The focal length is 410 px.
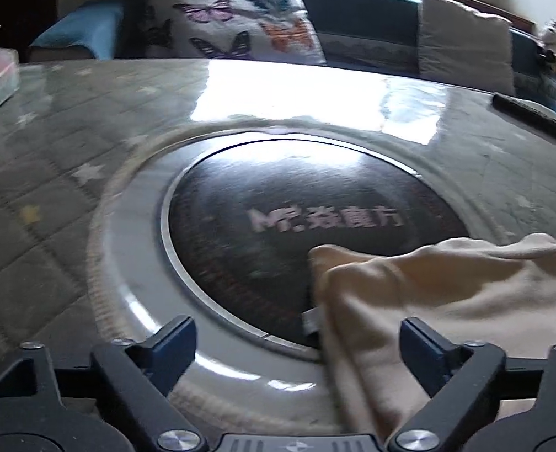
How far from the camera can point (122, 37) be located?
142.3cm

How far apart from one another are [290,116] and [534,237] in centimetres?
26.3

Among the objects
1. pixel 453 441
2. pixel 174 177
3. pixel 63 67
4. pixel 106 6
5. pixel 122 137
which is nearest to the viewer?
pixel 453 441

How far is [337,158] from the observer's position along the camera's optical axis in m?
0.36

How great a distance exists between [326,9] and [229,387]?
187.3 cm

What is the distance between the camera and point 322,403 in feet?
0.59

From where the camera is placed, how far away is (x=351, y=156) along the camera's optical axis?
0.37 m

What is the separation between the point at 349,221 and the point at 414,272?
0.254 feet

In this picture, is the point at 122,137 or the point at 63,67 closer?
the point at 122,137

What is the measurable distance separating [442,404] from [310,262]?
167mm

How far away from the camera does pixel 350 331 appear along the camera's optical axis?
19.7cm

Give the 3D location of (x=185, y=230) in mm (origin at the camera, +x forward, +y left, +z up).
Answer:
(261, 60, -3)

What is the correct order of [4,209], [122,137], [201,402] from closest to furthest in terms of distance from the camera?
[201,402] → [4,209] → [122,137]

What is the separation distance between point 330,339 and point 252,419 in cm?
5.7

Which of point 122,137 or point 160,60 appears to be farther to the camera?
point 160,60

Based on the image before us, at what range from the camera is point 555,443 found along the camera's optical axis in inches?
1.90

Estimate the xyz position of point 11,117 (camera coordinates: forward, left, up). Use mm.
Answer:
(342, 273, 108)

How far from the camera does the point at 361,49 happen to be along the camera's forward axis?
1.82 meters

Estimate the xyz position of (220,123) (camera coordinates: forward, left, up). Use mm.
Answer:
(380, 55, 98)

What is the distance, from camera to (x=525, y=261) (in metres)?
0.25

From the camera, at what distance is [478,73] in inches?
71.08

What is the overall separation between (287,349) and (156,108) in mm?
288
